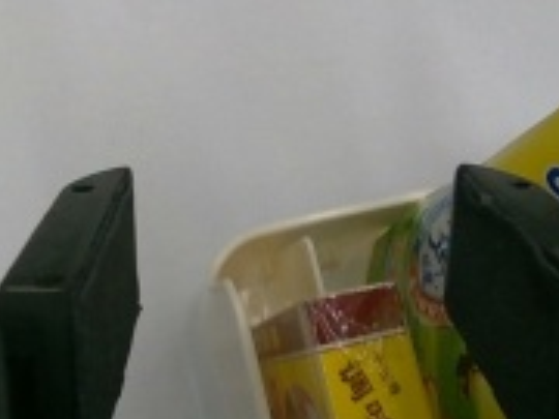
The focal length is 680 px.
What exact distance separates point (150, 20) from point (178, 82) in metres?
0.033

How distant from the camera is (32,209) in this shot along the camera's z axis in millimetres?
266

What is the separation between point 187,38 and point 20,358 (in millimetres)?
254

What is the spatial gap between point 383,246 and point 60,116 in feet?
0.472

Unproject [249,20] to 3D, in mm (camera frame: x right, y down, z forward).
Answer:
(-14, -91, 318)

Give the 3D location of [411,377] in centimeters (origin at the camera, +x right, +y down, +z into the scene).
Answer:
(3.0, 3.8, 15.9)

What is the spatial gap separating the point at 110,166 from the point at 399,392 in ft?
0.551

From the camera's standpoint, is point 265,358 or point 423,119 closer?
point 265,358

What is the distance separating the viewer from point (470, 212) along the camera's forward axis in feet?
0.317

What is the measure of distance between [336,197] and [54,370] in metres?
0.243

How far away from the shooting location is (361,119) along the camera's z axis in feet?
1.057

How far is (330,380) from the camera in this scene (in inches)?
6.07

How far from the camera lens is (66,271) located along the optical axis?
0.241ft

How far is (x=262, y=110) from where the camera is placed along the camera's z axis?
30.8 cm

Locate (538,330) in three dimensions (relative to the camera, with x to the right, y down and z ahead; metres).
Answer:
(0.029, 0.013, 0.078)

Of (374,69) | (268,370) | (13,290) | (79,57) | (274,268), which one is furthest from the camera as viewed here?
(374,69)

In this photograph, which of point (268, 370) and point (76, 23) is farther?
point (76, 23)

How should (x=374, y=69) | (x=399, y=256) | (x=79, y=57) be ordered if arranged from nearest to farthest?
(x=399, y=256)
(x=79, y=57)
(x=374, y=69)

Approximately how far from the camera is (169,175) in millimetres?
287

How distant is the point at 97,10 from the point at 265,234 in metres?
0.139

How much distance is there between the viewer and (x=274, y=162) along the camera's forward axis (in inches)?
11.92

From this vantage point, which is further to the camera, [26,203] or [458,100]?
[458,100]

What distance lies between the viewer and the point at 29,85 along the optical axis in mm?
278
